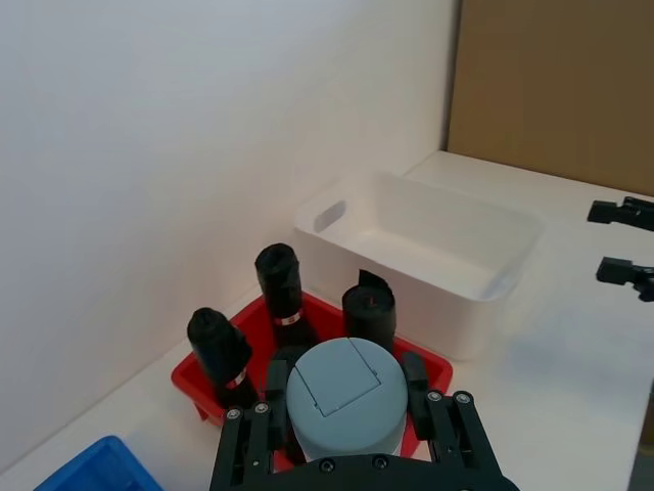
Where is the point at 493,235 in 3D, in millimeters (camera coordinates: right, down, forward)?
(233, -5, 570)

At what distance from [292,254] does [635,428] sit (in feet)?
1.284

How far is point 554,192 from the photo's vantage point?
78.8cm

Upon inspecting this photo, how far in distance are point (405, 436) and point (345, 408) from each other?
0.703ft

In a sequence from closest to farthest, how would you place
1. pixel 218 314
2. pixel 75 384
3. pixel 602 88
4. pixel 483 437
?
pixel 483 437 → pixel 218 314 → pixel 75 384 → pixel 602 88

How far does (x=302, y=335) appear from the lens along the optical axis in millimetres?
461

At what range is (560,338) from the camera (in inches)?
19.86

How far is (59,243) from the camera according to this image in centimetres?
38.6

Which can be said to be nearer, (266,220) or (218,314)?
(218,314)

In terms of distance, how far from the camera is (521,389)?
0.450 m

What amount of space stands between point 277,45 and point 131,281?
341 millimetres

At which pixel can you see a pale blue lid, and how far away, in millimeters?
[346, 393], 168 millimeters

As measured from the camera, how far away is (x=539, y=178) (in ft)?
2.750

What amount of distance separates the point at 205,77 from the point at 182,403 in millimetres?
376

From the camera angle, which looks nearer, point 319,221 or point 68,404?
point 68,404

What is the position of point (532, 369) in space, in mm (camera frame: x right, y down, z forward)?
(240, 153, 470)

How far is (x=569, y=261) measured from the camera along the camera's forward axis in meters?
0.621

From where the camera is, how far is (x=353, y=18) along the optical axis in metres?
0.604
